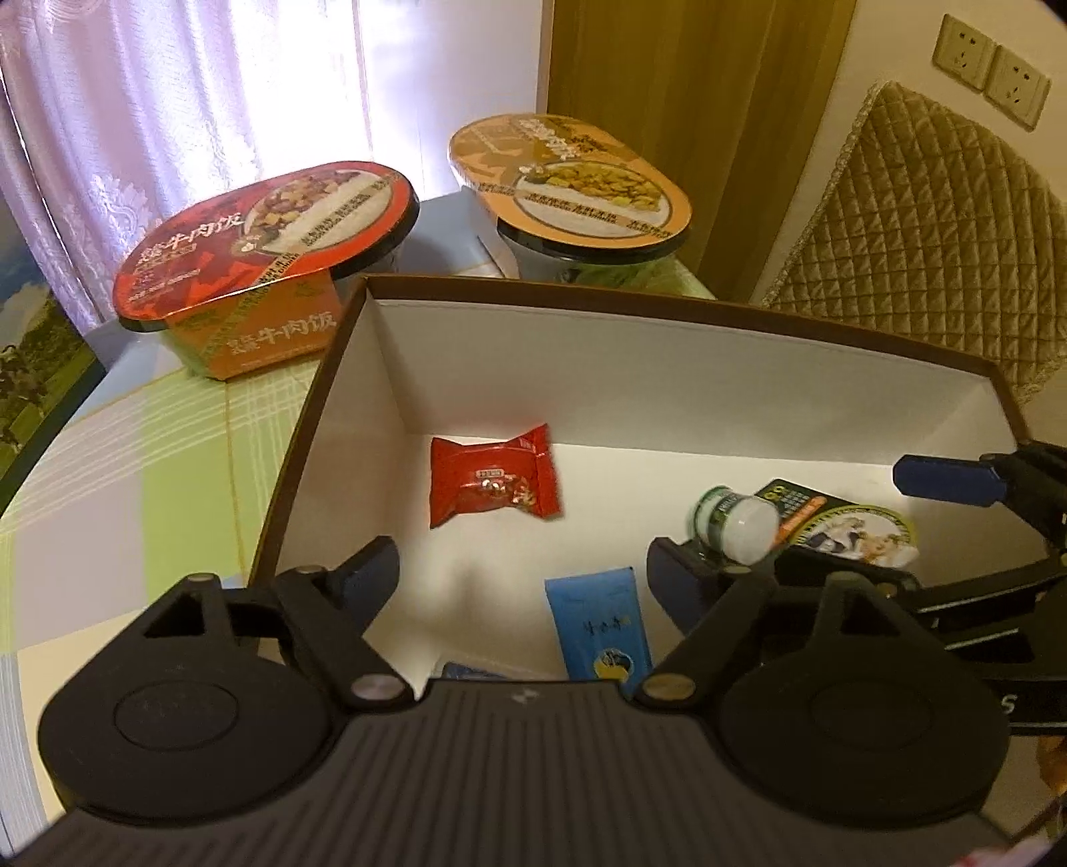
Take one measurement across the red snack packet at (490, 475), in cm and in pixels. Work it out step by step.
Actual size ≈ 6.6 cm
Edges: (430, 480), (556, 471)
Size in the image = sqrt((556 - 430)^2 + (480 - 471)^2) = 126 px
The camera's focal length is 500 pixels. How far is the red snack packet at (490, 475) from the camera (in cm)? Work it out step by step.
Depth = focal length * actual size / size in the image = 500 * 6.6 / 126 = 26.2 cm
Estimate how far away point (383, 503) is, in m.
0.236
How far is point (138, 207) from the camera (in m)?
0.835
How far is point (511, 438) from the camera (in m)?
0.282
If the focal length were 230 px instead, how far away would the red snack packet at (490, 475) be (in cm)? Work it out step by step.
Depth = focal length * actual size / size in the image = 230 * 6.6 / 126 = 12.0 cm
